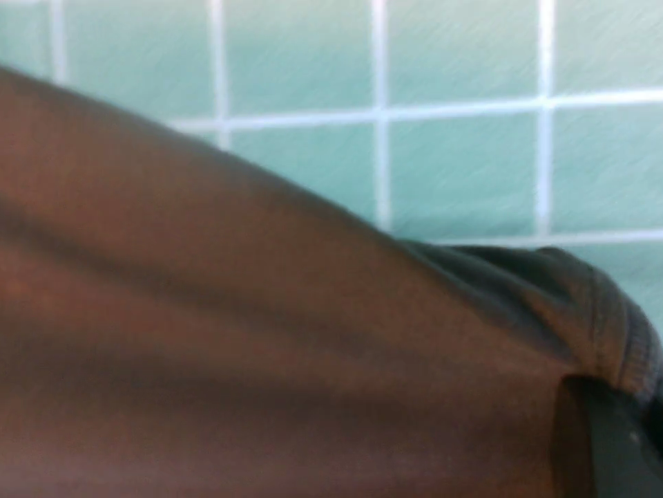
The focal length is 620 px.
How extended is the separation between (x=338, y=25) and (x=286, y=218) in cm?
5.7

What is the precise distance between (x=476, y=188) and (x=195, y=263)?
0.082 meters

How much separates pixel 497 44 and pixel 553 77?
0.060 ft

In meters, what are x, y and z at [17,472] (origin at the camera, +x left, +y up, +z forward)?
(0.092, -0.066, 0.193)

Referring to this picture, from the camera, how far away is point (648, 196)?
172 mm

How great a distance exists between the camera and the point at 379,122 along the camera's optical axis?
0.181 m

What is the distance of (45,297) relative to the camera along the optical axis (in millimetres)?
183

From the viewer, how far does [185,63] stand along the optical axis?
187 millimetres

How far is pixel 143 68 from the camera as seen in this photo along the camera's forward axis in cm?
18.9

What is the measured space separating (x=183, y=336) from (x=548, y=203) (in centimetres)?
11.0

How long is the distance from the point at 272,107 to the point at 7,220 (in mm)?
79

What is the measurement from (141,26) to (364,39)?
6.4 cm

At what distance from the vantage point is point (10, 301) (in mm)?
185

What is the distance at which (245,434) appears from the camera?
17.9 cm

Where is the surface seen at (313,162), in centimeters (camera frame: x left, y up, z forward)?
(0.5, 2.5, 18.6)

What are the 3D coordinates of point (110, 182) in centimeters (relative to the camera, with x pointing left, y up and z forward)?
(6.0, 1.8, 17.8)

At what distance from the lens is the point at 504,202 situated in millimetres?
178

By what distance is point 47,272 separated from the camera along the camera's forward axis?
0.182 metres
